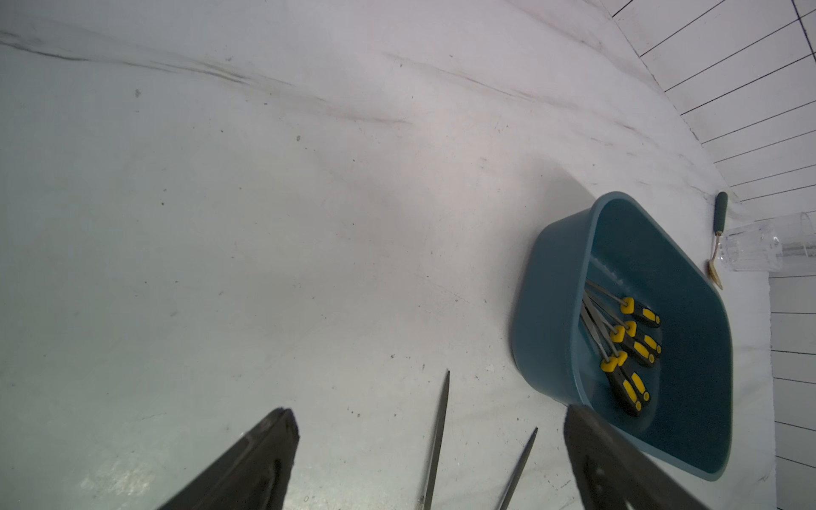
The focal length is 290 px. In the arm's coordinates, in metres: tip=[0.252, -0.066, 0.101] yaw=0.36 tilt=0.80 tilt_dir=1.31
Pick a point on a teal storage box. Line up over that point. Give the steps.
Teal storage box: pixel (607, 245)
Where the gripper would land: (343, 367)
Error right in the image ≈ 0.244 m
Error up in the image ≈ 0.088 m
Image right, in the arm's axes = (cos(yaw), sin(yaw)) = (cos(0.36), sin(0.36)) = (0.936, 0.352)
Image up, in the arm's axes = (-sin(yaw), cos(yaw)) = (-0.352, 0.936)
Move = error right × image right + error up × image up = 0.244 × (0.936, 0.352) + 0.088 × (-0.352, 0.936) = (0.197, 0.168) m
New position = tip + move = (0.252, -0.066) + (0.197, 0.168) = (0.449, 0.102) m
Distance to move = √(0.197² + 0.168²) = 0.259 m
Lined up before the move (within 0.02 m)? 0.259 ≥ 0.02, so no
